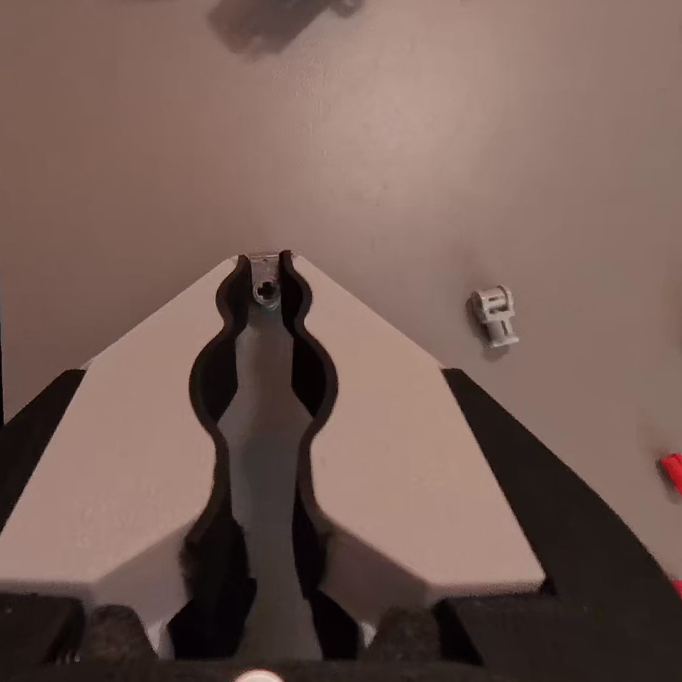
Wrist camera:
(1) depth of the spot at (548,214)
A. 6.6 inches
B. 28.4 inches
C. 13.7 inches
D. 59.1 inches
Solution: A
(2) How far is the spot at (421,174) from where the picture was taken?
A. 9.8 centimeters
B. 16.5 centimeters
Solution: B
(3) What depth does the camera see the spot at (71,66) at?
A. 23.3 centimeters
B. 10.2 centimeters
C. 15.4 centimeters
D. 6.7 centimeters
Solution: C
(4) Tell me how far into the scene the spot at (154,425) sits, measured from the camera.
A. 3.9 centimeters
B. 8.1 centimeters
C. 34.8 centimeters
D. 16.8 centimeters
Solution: B
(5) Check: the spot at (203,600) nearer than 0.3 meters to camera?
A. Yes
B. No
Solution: A
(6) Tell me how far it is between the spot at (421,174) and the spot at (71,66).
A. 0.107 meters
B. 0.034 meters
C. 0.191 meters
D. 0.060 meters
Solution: A
